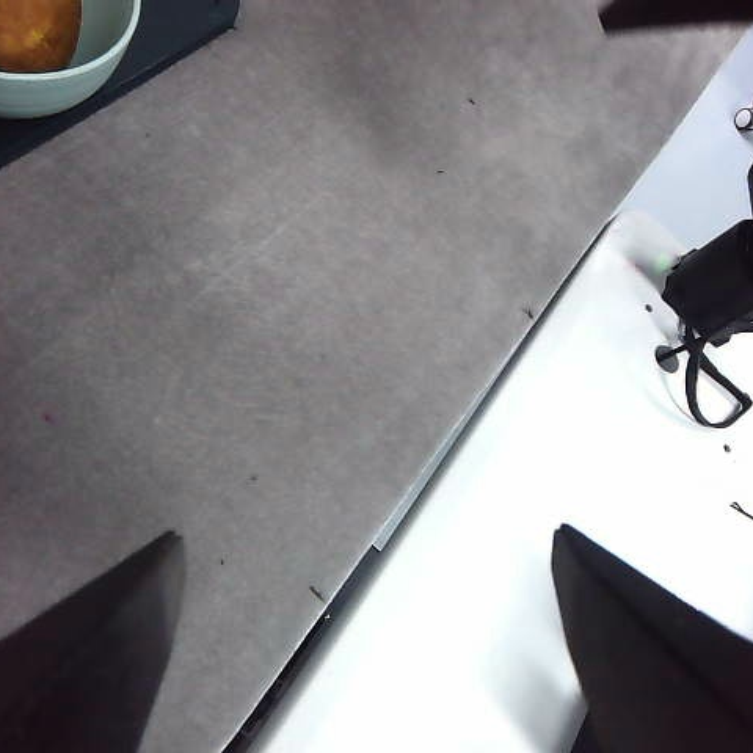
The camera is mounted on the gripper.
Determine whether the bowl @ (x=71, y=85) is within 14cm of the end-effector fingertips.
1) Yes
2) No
2)
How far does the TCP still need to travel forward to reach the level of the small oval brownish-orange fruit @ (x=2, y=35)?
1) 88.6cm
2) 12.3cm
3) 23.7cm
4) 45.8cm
3)
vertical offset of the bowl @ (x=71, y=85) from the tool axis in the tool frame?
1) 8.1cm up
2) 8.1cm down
1)
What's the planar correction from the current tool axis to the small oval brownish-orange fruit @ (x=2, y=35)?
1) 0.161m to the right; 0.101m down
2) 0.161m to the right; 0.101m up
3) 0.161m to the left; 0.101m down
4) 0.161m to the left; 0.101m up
4)
